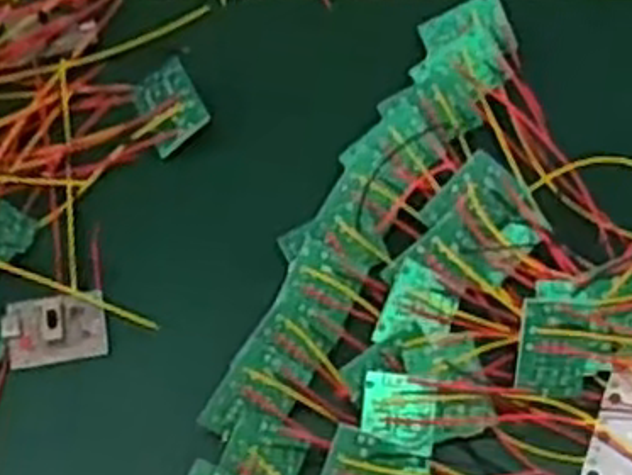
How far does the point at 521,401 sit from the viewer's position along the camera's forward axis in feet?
1.324

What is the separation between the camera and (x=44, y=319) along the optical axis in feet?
1.440

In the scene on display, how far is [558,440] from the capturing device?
40.1cm

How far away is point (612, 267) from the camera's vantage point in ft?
1.383

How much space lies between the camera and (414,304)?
423 mm

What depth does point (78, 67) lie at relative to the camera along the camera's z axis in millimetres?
505

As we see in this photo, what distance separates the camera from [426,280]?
16.80 inches

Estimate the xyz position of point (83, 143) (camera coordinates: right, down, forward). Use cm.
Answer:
(-9.3, -3.7, 48.7)

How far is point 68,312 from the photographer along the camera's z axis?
441 millimetres

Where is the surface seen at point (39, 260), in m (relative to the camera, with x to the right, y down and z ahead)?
(-0.106, 0.010, 0.463)

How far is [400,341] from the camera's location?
1.349 ft
